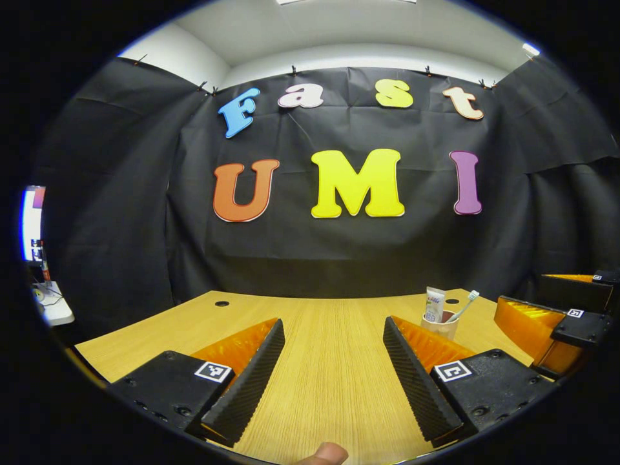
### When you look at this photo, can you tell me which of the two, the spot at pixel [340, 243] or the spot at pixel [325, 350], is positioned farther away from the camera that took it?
The spot at pixel [340, 243]

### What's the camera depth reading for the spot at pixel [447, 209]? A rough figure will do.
63 cm

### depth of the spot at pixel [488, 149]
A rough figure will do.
55 cm

